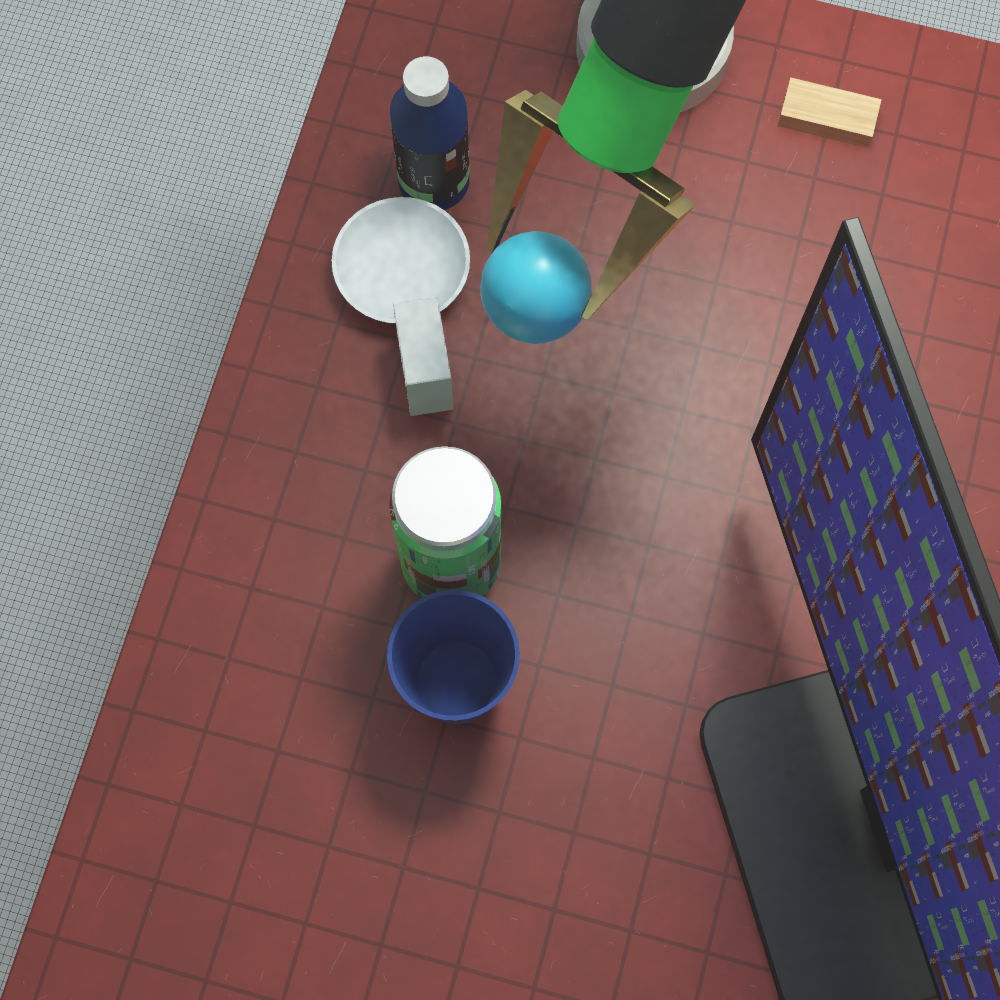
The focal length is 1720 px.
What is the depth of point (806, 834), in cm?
112.6
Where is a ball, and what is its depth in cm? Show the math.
Pixel: (535, 287)
Opposite edges: (515, 339), (554, 235)
Apparent span = √((554 − 515)² + (339 − 235)²) = 111 px
True span ≈ 6.5 cm
Distance = focal length × true span / apparent span = 1720 × 6.5 / 111 = 100.7 cm
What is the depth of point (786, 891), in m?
1.115
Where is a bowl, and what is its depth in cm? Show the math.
Pixel: (399, 256)
Opposite edges: (334, 275), (466, 241)
Apparent span = √((466 − 334)² + (275 − 241)²) = 136 px
True span ≈ 9.8 cm
Distance = focal length × true span / apparent span = 1720 × 9.8 / 136 = 123.9 cm
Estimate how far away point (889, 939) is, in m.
1.106
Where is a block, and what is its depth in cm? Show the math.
Pixel: (829, 112)
Opposite edges: (784, 101), (875, 123)
Apparent span = √((875 − 784)² + (123 − 101)²) = 94 px
True span ≈ 6.9 cm
Distance = focal length × true span / apparent span = 1720 × 6.9 / 94 = 126.3 cm
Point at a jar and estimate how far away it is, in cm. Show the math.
Pixel: (447, 522)
Opposite edges: (392, 523), (500, 519)
Apparent span = √((500 − 392)² + (523 − 519)²) = 108 px
True span ≈ 6.7 cm
Distance = focal length × true span / apparent span = 1720 × 6.7 / 108 = 106.7 cm
